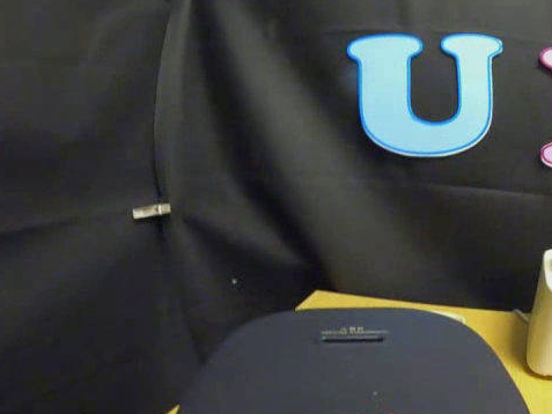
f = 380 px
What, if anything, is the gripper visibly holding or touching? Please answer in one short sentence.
No object is visibly held or touched by a gripper in this view.
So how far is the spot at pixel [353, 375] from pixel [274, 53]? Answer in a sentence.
The actual distance between the spot at pixel [353, 375] and pixel [274, 53] is close to 0.835 meters.
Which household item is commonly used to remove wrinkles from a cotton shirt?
A clothes iron
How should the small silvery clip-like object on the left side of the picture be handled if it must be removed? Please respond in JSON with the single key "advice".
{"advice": "Grip it gently and release it without tugging, so that the dark fabric is not pulled down or torn."}
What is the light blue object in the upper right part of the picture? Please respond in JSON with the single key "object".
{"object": "decorative letter U"}
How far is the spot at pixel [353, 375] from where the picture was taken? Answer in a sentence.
From where the picture was taken, the spot at pixel [353, 375] is about 0.207 meters away.
